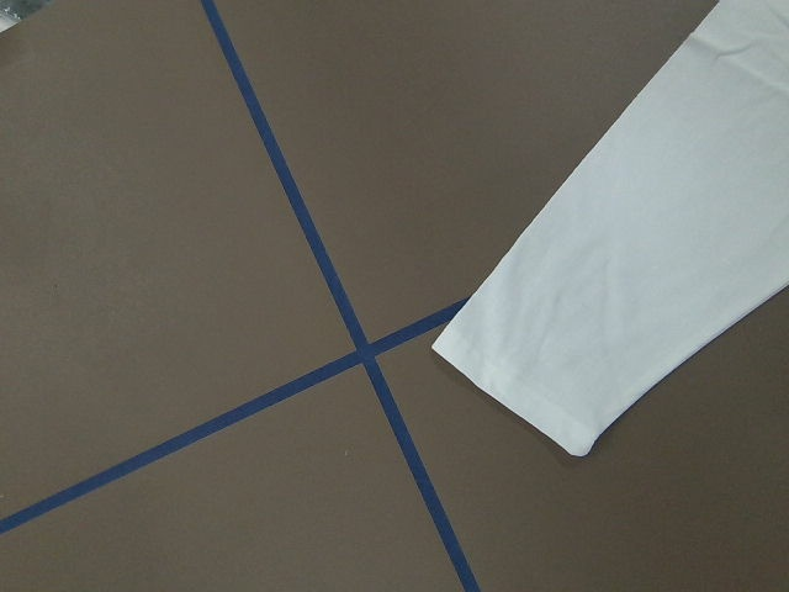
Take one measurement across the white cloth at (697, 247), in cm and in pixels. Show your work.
True size ~ 15.5 cm
Edges: (588, 155), (761, 302)
Apparent size = sqrt((761 - 588)**2 + (302 - 155)**2) = 227 px
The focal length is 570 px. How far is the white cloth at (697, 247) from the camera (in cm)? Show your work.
Depth = focal length * true size / apparent size = 570 * 15.5 / 227 = 38.9 cm
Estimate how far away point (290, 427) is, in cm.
42.3
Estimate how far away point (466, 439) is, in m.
0.41
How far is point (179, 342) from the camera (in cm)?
44.2
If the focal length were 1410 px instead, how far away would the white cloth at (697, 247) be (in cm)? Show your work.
Depth = focal length * true size / apparent size = 1410 * 15.5 / 227 = 96.3 cm
